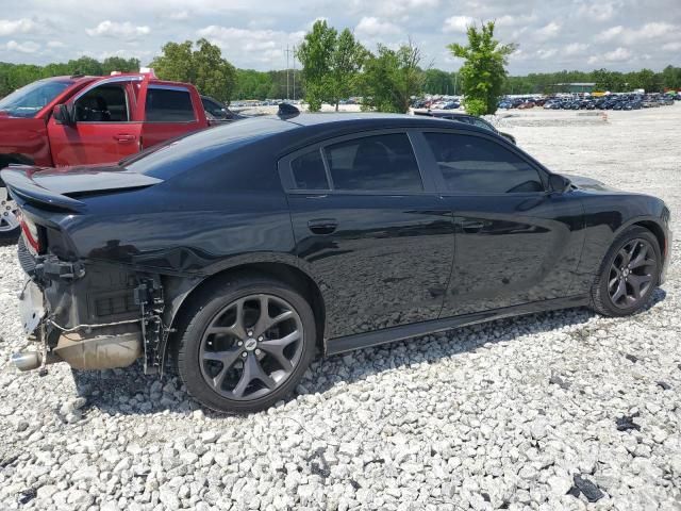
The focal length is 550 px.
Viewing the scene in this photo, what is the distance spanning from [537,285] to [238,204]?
2.29 metres

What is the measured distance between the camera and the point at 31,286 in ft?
10.2

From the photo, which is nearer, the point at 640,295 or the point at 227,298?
the point at 227,298

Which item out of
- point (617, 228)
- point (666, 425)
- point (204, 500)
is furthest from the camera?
point (617, 228)

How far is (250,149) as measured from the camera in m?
3.08

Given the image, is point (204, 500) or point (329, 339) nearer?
point (204, 500)

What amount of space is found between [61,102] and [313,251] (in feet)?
18.2

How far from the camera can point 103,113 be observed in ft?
23.7

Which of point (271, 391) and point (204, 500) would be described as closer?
point (204, 500)

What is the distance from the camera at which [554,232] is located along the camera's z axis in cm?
392

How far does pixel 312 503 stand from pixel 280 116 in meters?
2.45

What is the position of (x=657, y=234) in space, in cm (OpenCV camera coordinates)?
(262, -17, 457)

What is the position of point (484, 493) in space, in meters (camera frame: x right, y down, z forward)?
(0.67, 1.11, 2.56)

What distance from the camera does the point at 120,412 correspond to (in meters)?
3.12

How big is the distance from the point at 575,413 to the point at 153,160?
2936mm

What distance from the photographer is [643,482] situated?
2641mm

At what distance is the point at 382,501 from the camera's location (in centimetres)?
250

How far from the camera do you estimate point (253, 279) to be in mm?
2932

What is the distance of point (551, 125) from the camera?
37.2m

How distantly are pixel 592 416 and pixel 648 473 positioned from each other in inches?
19.0

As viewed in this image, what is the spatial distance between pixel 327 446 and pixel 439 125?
2.16 metres

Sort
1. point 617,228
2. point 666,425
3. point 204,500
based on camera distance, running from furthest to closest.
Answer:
point 617,228
point 666,425
point 204,500

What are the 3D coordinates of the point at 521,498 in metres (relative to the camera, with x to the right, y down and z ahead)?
(0.83, 1.12, 2.53)
